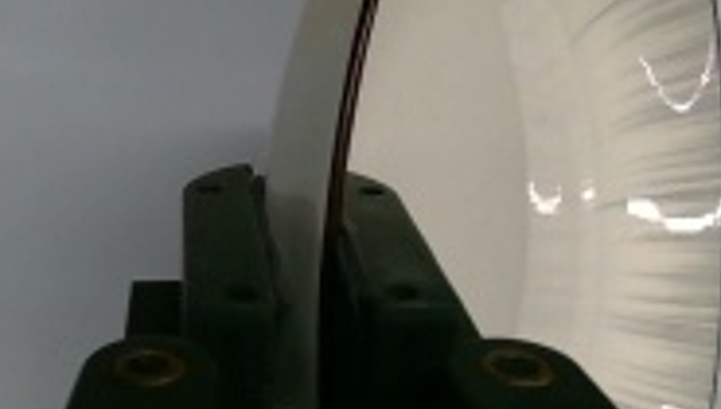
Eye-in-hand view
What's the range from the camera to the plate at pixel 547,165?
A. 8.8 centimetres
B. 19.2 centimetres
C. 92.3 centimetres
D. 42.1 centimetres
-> B.
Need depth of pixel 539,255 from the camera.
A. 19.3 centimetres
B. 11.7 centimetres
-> A.
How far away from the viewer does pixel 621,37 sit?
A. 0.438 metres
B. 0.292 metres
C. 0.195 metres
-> C.
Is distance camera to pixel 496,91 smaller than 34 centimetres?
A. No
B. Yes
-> B.
